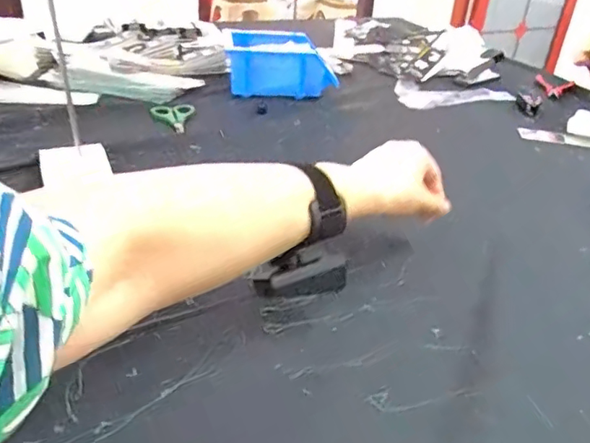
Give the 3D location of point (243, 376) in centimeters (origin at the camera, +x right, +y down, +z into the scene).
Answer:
(-3.7, 11.1, 39.0)

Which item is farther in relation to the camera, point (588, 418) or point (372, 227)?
point (372, 227)

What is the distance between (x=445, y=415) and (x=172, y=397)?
188 millimetres

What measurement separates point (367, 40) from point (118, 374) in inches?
40.13

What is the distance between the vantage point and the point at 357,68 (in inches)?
41.82

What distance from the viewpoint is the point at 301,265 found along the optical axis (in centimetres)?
41.3

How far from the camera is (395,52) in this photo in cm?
109.8

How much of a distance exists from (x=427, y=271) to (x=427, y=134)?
34.5cm

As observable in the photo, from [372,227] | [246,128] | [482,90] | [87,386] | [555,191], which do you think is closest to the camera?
[87,386]

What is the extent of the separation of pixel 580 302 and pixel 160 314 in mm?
369

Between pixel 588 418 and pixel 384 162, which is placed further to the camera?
pixel 384 162

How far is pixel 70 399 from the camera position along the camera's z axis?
1.174ft

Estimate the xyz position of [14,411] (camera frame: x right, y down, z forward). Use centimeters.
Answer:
(-11.0, 7.5, 21.6)

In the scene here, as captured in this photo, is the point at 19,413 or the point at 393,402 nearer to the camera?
the point at 19,413

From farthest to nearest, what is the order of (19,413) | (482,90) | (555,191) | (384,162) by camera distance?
(482,90) > (555,191) > (384,162) > (19,413)

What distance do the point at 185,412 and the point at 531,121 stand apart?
2.487 feet

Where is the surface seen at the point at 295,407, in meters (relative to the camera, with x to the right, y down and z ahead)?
(0.001, 0.129, 0.375)

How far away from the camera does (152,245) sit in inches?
11.69

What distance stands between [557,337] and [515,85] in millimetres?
742

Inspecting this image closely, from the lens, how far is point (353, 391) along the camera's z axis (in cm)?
38.9

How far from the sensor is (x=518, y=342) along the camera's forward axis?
43.4 centimetres

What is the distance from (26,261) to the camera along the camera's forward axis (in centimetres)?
20.2

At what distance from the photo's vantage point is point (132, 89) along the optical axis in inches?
33.47
